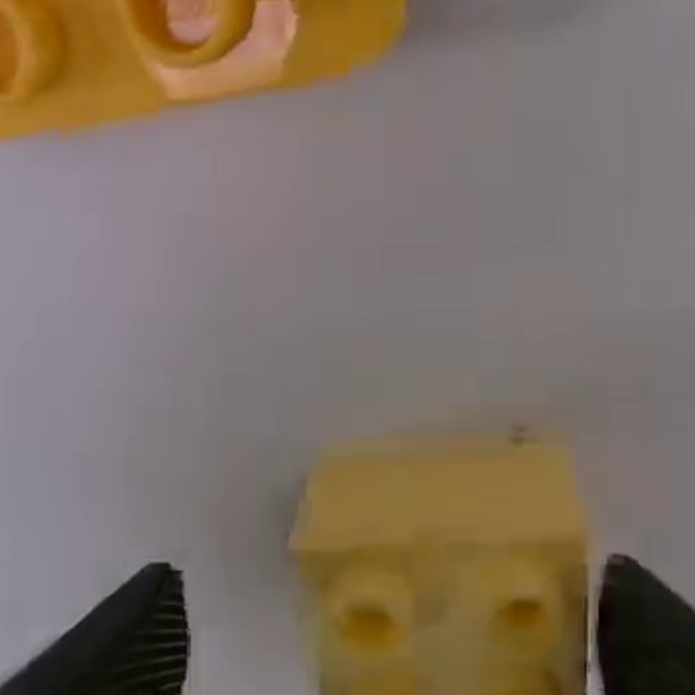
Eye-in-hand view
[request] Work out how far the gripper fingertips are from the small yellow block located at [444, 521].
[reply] That's about 17 millimetres.
